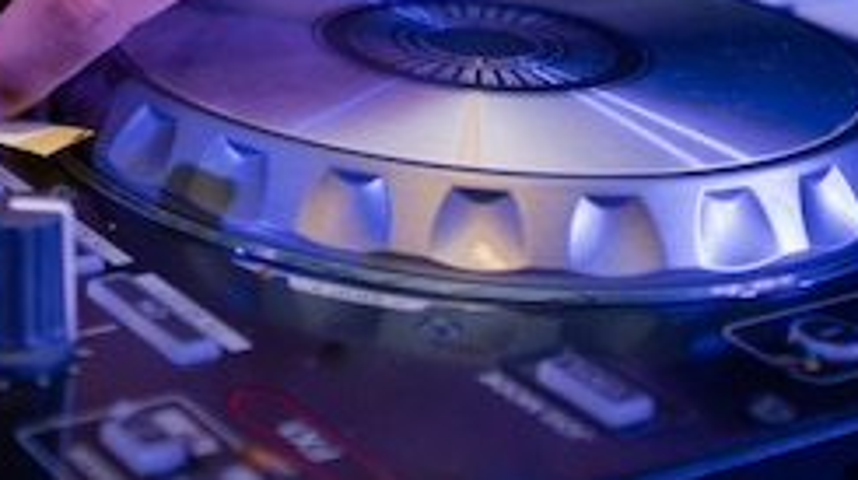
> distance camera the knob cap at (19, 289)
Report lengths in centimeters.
38.7
